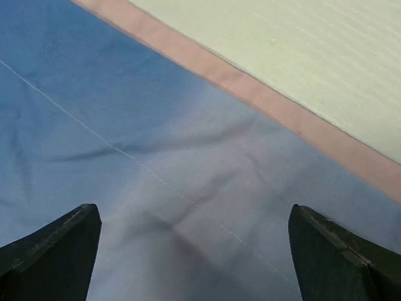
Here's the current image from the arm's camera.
Does the cloth at (26, 99) lie left or right of the jaws? -> Left
How far should I advance the hand so its fingertips are level with the cloth at (26, 99), in inches? -> About 3.0 inches
